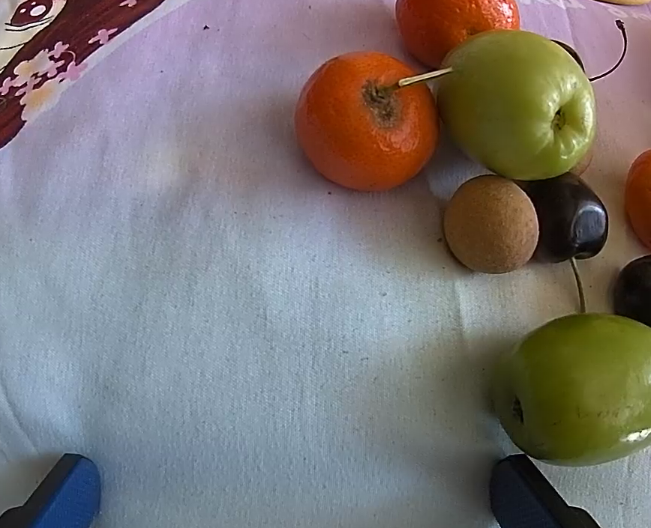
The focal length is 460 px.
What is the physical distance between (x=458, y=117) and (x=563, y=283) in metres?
0.05

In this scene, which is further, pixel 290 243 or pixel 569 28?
pixel 569 28

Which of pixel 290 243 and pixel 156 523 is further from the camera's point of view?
pixel 290 243

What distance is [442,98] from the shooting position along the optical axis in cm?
10.6

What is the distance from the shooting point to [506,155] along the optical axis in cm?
9.7

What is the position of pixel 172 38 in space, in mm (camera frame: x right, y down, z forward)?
(-50, -78, 137)

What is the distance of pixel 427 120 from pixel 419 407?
0.221 feet

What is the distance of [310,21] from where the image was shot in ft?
0.47

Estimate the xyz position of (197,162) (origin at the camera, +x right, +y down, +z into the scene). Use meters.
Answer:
(-0.034, -0.028, 0.119)

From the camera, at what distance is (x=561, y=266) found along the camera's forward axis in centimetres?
11.8

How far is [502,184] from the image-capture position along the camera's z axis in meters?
0.10

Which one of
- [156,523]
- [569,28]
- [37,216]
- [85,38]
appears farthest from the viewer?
[569,28]

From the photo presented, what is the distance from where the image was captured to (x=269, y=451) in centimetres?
9.4

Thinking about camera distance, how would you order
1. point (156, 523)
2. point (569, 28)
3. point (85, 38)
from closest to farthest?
point (156, 523) → point (85, 38) → point (569, 28)

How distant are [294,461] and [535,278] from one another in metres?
0.08

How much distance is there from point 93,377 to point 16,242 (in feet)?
0.16

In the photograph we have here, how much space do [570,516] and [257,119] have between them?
124 mm

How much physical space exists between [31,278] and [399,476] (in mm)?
106

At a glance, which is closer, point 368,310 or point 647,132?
point 368,310

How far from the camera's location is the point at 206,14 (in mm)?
141

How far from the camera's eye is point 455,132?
0.11 metres

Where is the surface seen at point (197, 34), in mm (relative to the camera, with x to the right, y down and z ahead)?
(-41, -79, 138)

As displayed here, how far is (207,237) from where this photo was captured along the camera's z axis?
111 mm
